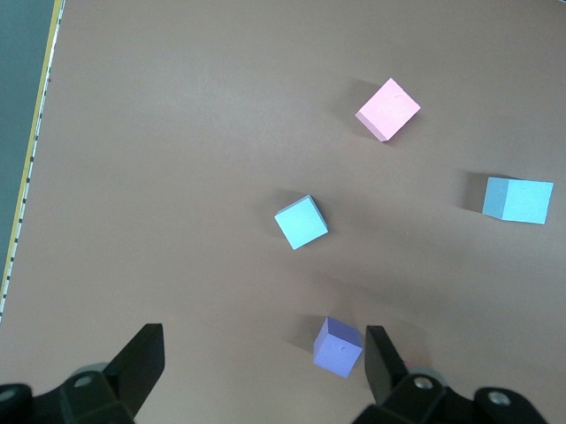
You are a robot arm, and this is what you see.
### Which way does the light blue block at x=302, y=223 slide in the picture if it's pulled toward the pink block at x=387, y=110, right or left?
right

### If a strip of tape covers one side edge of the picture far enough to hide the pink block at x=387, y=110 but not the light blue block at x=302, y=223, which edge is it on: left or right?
right

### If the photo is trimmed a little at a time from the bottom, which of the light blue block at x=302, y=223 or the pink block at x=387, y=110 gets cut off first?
the light blue block

